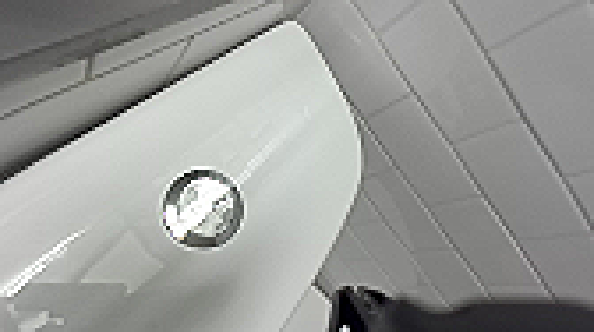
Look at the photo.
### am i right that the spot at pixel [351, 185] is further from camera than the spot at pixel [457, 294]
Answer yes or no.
No.

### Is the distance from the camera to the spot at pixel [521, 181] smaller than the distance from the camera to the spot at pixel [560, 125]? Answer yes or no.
No.

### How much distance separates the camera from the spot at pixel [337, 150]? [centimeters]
30.5 centimeters.

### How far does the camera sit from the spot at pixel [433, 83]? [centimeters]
33.6 centimeters.

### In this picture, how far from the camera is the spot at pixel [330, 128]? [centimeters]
30.9 centimeters.

